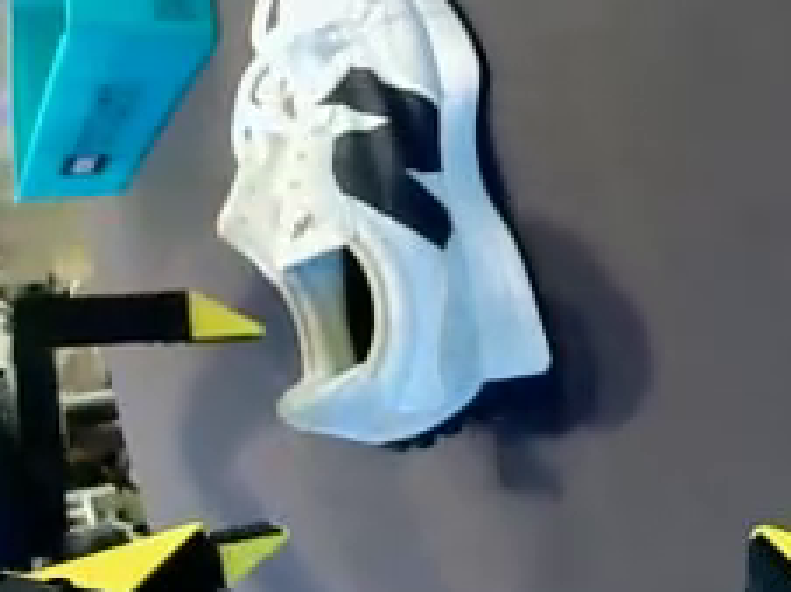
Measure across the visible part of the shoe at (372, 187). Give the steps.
Actual size ≈ 13.5 cm
Endpoints: (217, 225), (476, 163)
Size in the image = √((476 − 217)² + (225 − 163)²) = 266 px
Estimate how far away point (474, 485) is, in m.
0.41
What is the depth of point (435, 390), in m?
0.33
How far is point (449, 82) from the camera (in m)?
0.36
